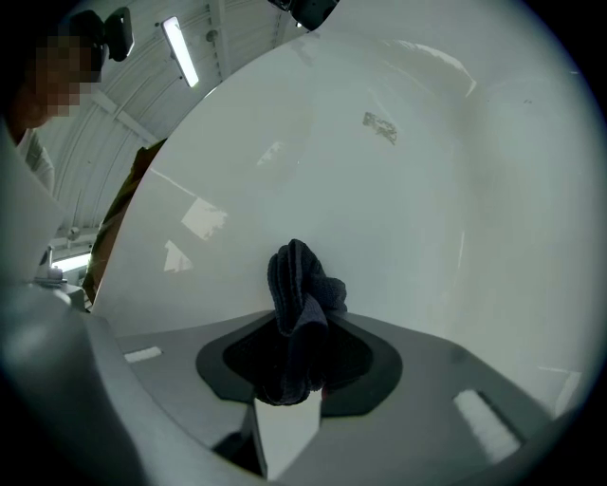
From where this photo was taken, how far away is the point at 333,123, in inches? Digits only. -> 6
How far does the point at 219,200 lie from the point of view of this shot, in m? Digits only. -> 0.14
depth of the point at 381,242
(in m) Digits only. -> 0.16
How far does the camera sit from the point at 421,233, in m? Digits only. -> 0.16
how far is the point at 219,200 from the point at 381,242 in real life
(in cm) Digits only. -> 19
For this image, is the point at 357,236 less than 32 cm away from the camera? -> yes
